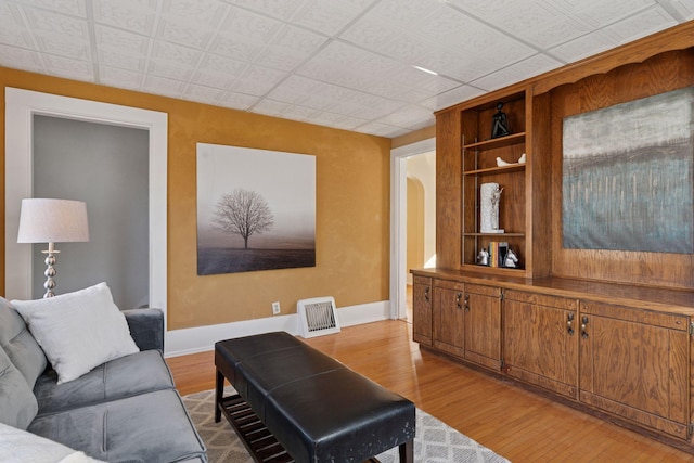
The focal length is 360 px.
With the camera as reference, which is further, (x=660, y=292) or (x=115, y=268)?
(x=115, y=268)

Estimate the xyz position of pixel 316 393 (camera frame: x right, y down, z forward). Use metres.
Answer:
(-0.14, 0.73, 1.64)

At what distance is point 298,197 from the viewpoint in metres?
4.30

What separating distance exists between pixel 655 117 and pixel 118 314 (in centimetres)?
384

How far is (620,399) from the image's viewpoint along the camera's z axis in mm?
2260

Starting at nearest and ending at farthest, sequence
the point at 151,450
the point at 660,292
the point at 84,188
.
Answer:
the point at 151,450, the point at 660,292, the point at 84,188

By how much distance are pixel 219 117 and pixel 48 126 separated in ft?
6.37

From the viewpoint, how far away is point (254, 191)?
4004 mm

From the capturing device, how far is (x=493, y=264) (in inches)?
138

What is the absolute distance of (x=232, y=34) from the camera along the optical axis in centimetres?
235

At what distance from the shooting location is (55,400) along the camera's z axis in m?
1.67

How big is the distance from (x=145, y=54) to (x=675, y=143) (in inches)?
148

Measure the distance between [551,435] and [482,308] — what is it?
1065 millimetres

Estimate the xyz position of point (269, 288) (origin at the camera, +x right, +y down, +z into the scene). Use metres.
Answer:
(-0.89, 0.66, 4.15)

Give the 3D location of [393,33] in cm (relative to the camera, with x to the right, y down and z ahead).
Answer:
(30, -128, 234)

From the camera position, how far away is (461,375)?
3125mm

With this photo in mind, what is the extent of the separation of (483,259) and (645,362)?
1.62 metres

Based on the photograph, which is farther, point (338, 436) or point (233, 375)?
point (233, 375)

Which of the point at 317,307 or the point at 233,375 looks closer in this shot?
the point at 233,375

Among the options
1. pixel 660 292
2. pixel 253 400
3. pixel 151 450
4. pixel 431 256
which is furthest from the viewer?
pixel 431 256

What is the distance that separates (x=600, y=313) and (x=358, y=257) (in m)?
2.93

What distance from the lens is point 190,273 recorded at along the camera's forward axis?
3.69 meters

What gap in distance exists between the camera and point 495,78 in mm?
3090
